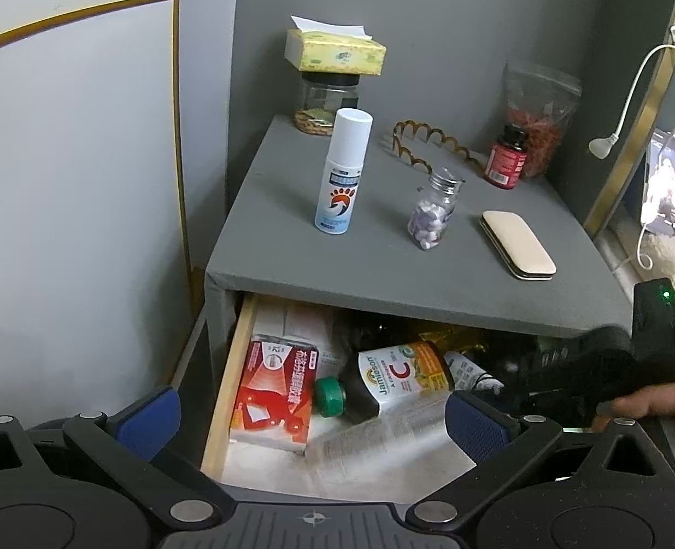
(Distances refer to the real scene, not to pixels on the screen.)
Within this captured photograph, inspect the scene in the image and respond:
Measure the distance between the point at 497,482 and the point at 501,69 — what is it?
0.720 m

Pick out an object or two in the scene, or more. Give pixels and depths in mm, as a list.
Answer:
- red box (273, 389): 398 mm
- green cap (329, 397): 378 mm
- white spray can (341, 170): 366 mm
- red bottle (508, 157): 553 mm
- beige case (519, 244): 438 mm
- pill jar (432, 209): 401 mm

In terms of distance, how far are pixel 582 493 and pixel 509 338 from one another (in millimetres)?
469

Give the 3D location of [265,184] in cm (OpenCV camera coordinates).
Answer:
(-8.4, -10.7, 46.6)

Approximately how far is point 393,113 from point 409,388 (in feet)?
1.614

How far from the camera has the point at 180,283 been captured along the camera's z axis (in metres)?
0.649

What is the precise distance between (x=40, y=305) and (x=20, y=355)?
4.9 cm

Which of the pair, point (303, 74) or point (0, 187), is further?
point (303, 74)

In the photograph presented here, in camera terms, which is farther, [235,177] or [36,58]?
[235,177]

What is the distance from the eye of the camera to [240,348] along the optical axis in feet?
1.273

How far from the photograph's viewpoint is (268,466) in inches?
14.01

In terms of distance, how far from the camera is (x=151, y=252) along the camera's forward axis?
20.41 inches

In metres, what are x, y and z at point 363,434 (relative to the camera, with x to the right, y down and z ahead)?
(0.027, 0.158, 0.378)

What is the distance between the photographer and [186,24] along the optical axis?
1.486ft

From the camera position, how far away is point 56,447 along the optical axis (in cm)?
7.2

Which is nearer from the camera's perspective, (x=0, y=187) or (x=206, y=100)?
(x=0, y=187)

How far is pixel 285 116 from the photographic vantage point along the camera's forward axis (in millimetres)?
650

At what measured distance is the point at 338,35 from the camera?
531mm
